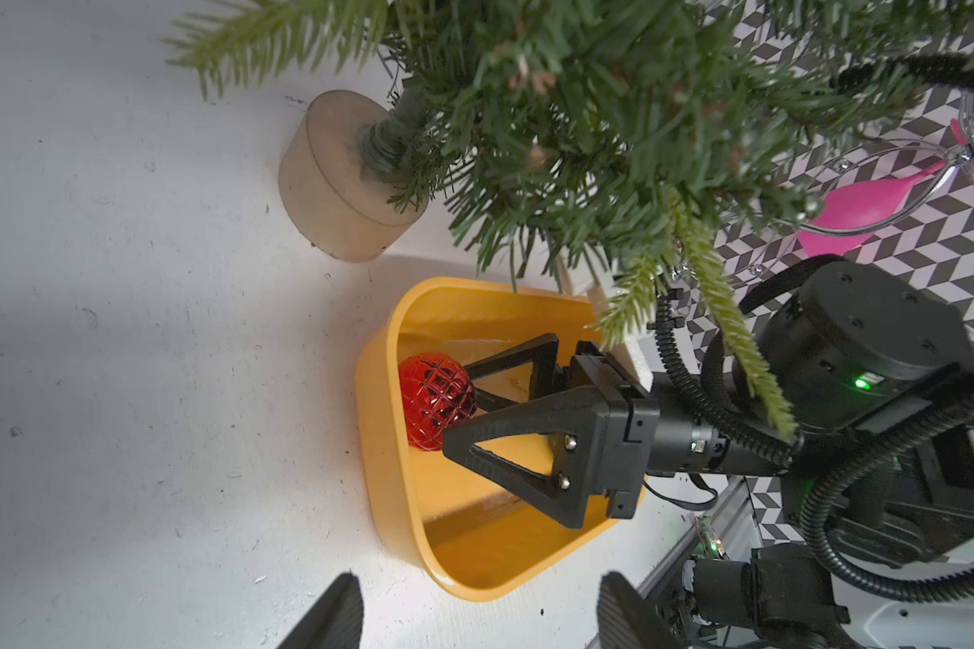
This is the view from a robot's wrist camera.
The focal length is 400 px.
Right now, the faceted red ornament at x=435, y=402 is 0.135 metres from the gripper tips.
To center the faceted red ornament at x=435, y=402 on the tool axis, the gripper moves 0.009 metres to the left and 0.038 metres down.
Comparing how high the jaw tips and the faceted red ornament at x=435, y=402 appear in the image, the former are lower.
